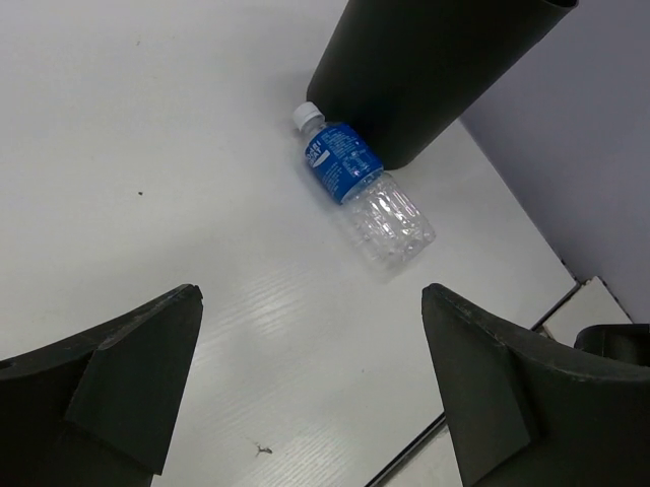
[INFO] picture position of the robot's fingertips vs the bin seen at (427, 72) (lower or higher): lower
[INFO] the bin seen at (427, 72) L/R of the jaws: right
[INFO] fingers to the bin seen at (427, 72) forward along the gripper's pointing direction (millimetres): 289
